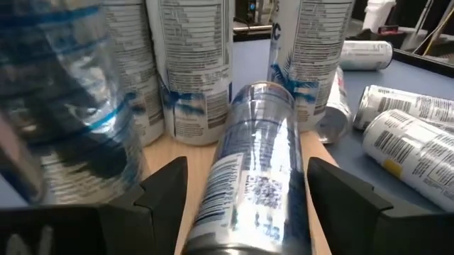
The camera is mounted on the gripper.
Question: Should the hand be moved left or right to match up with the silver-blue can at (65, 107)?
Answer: left

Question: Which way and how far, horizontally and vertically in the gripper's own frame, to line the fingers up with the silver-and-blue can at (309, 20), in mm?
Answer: 46 millimeters right and 70 millimeters up

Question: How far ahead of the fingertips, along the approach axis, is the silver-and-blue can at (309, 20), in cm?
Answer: around 8.2 centimeters

